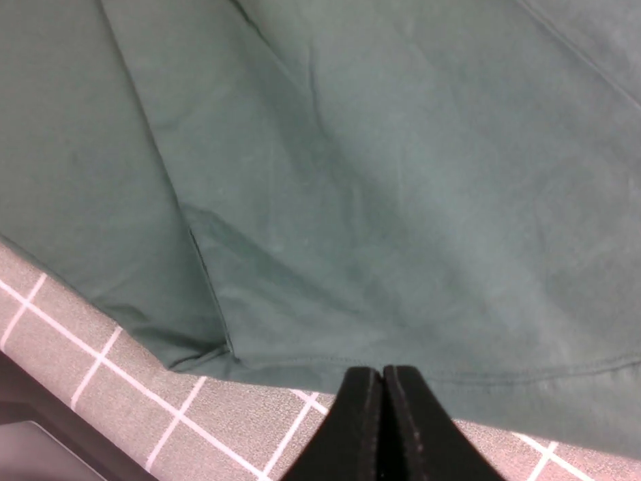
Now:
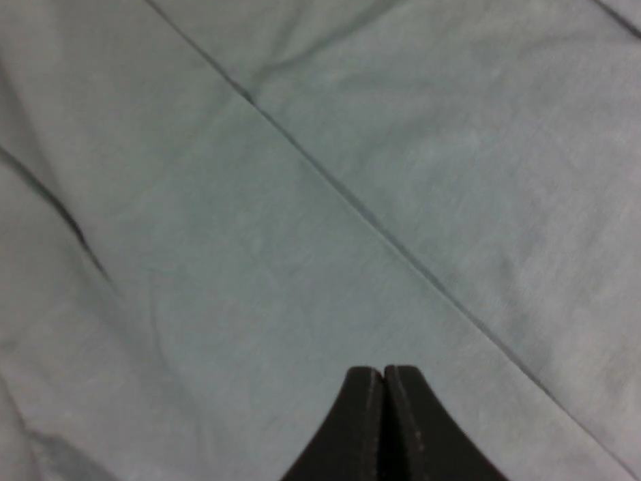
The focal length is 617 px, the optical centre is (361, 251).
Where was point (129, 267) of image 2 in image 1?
[287, 50]
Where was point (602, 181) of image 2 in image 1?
out of view
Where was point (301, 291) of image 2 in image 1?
[451, 66]
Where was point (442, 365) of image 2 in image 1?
[592, 132]
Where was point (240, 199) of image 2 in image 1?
out of view
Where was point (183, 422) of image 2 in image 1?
[334, 190]
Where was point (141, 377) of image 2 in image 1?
[294, 150]
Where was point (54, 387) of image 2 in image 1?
[210, 163]
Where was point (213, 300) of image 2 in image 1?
[366, 75]
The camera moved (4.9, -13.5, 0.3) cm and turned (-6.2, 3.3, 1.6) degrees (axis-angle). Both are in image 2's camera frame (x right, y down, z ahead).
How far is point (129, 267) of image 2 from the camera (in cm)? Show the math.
Same point in image 1: (287, 50)
Lens distortion: small
Corrected for the turn = (287, 50) rotated by (6.2, -3.3, -1.6) degrees = (240, -26)
Shift in y = -26 - 267 = -293 px
Pixels from centre = -26 - 251 = -277 px
Depth = (focal length × move down - pixels from centre × move ahead) / shift = (617 × (-13.5) - (-277) × 0.3) / (-293) = (-8329.5 - (-83.1)) / (-293) = -8246.4 / (-293) = 28.1 cm
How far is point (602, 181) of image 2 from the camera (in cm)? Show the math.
Same point in image 1: out of view, so can't triangulate
Depth by eye ≈ 26.1 cm
